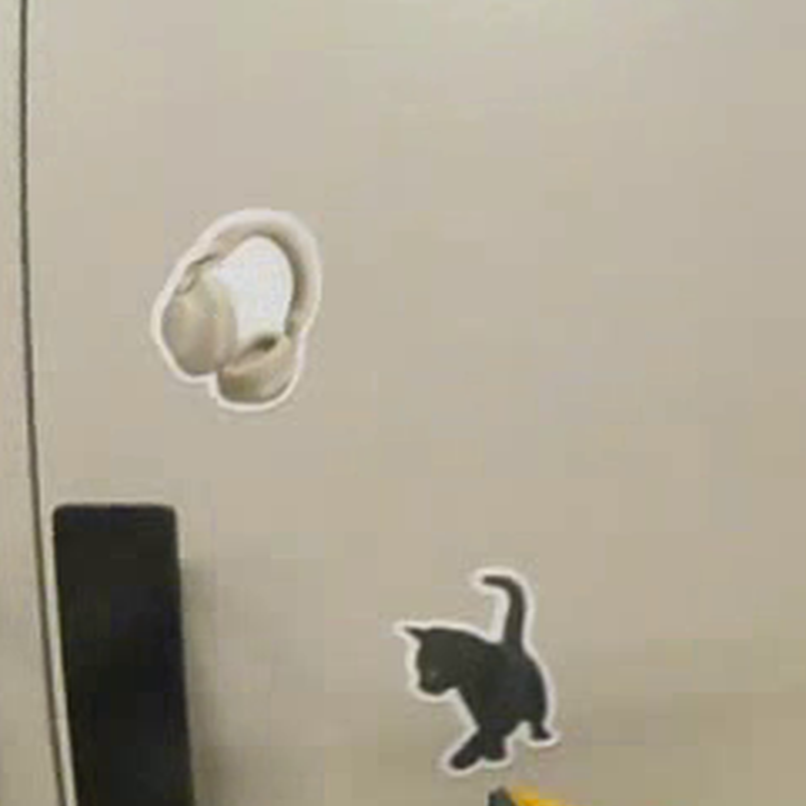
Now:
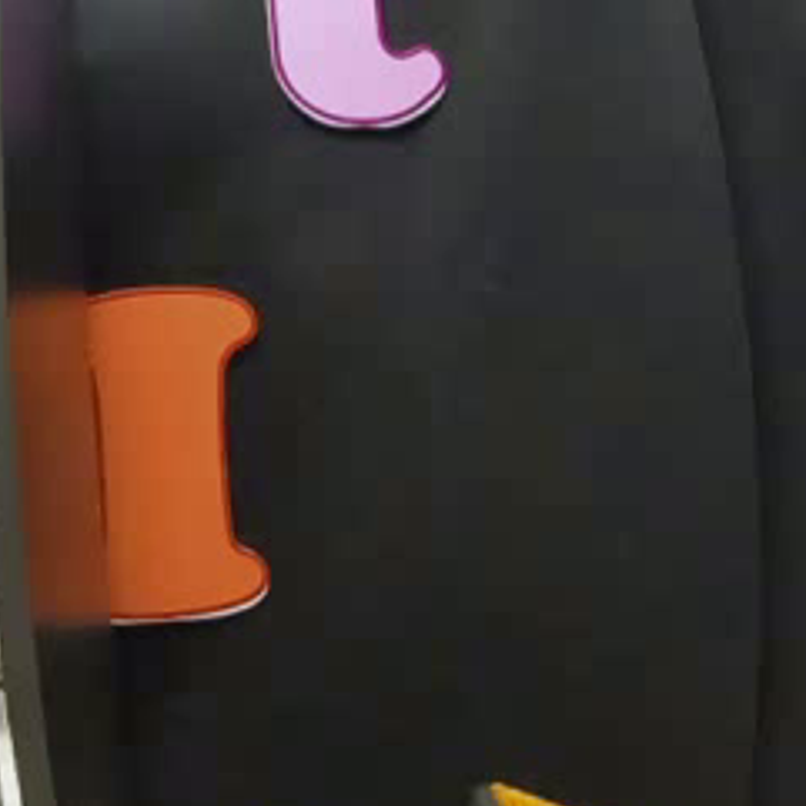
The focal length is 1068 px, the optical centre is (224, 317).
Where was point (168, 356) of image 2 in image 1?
out of view
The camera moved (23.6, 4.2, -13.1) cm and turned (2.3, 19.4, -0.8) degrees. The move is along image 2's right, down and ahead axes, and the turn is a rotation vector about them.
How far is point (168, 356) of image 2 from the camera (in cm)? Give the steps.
In image 1: out of view, so can't triangulate
Estimated depth: about 88.7 cm
